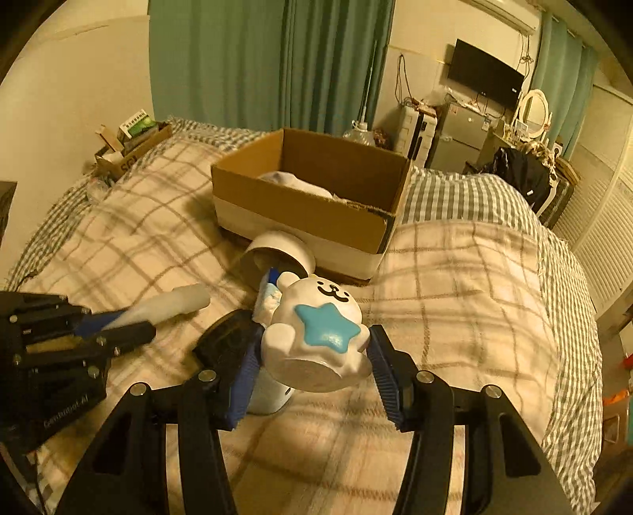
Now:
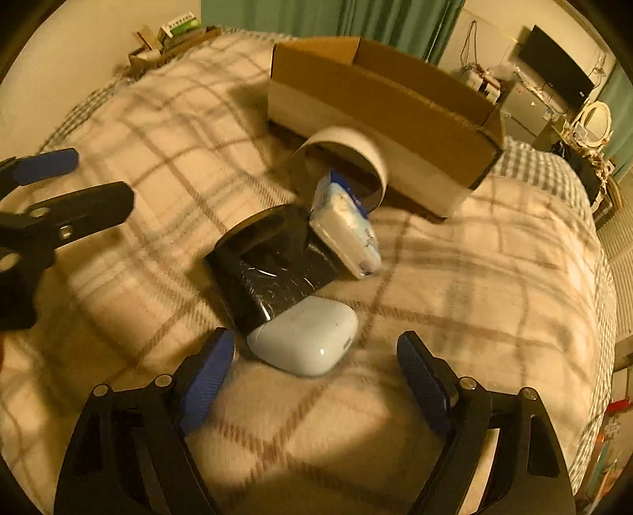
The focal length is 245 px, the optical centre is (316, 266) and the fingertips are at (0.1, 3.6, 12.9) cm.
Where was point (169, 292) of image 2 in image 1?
[173, 376]
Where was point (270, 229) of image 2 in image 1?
[229, 327]
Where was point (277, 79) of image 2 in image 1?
[218, 196]
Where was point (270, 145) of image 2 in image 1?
[224, 250]
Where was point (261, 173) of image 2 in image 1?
[221, 277]
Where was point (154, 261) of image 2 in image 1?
[159, 357]
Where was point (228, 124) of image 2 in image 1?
[190, 239]
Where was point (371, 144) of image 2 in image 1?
[293, 242]
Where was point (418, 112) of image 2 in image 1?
[322, 208]
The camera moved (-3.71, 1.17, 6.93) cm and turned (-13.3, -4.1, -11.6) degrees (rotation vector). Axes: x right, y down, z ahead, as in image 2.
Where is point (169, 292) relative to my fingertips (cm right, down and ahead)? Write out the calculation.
Same point in image 1: (173, 376)
Lens distortion: too large to triangulate
Depth: about 11.7 cm
Right of the camera: about -8.1 cm
Down from the camera: about 1.4 cm
From the fingertips = (right, down, depth) - fingertips = (-8.1, 1.4, 11.7) - (0.1, 3.6, 12.9) = (-8.2, -2.2, -1.2) cm
Between the fingers? no
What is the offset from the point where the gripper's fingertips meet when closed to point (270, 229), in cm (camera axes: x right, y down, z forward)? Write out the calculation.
Same point in image 1: (229, 327)
Lens distortion: too large to triangulate
Depth: about 12.2 cm
Right of the camera = (x - centre x) * depth / focal length = (270 - 316) * 12.2 / 245 = -2.3 cm
Down from the camera = (y - centre y) * depth / focal length = (229 - 266) * 12.2 / 245 = -1.8 cm
From the fingertips = (right, down, depth) - fingertips = (-2.3, -1.8, 12.2) - (0.1, 3.6, 12.9) = (-2.4, -5.4, -0.7) cm
Between the fingers? no
